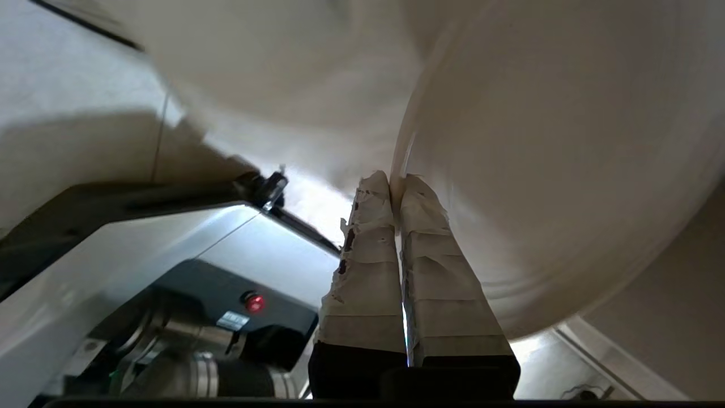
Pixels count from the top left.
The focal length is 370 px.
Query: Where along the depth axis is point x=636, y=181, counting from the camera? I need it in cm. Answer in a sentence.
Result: The camera sees point x=636, y=181 at a depth of 19.5 centimetres.
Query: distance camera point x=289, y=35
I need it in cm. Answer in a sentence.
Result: The distance from the camera to point x=289, y=35 comes out to 20.5 centimetres.
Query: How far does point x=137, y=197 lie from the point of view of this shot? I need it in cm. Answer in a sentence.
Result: Measured from the camera, point x=137, y=197 is 42.4 centimetres away.
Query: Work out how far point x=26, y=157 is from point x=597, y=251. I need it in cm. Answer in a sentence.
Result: Point x=26, y=157 and point x=597, y=251 are 67.5 centimetres apart.
